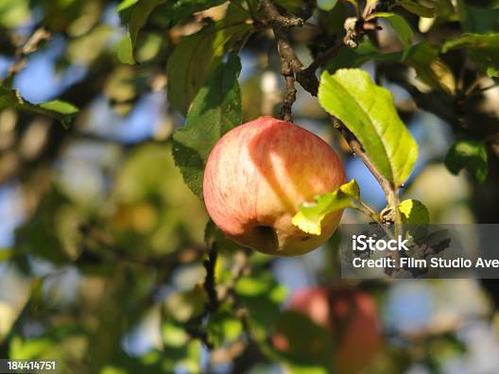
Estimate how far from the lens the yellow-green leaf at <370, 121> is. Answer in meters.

~0.593 m

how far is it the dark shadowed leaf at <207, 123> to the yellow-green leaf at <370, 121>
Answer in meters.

~0.127 m

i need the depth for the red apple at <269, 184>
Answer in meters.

~0.621 m

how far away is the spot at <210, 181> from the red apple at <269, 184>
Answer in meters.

~0.036 m

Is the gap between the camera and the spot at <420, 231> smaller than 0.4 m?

No

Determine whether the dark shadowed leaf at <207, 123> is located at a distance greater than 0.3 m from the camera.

Yes

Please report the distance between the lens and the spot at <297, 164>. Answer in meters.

~0.624 m

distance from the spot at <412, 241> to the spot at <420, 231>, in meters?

~0.010 m

